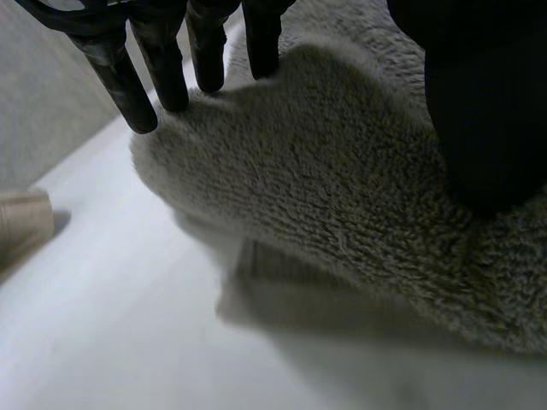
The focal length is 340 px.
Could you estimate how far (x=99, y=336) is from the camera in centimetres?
18.9

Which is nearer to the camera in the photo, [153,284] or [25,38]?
[153,284]

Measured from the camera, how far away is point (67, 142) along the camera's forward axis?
0.610 metres

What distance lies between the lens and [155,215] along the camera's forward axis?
10.05 inches

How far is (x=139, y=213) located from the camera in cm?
27.0

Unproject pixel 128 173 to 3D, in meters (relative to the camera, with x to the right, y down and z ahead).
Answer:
(-0.152, -0.036, 0.348)

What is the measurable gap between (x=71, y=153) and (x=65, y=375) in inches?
21.43

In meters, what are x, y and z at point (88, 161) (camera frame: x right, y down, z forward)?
(-0.264, -0.065, 0.473)

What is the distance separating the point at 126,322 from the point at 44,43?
22.72 inches

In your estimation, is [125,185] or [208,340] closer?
[208,340]

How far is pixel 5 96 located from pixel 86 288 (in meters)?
0.502

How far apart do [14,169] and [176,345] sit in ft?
1.958

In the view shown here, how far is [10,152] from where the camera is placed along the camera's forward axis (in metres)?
0.569

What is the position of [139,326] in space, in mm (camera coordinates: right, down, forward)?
(-73, 64, 181)

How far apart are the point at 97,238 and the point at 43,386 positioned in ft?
0.387

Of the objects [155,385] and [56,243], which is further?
[56,243]

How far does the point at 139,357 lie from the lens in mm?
167

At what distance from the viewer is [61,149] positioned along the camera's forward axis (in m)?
0.608

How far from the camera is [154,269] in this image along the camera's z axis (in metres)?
0.208

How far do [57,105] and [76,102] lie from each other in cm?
3.0

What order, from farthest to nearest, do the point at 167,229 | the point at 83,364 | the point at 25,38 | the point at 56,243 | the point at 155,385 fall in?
the point at 25,38 > the point at 56,243 > the point at 167,229 > the point at 83,364 > the point at 155,385

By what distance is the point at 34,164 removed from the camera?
0.592 metres

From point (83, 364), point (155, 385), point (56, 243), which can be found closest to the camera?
point (155, 385)
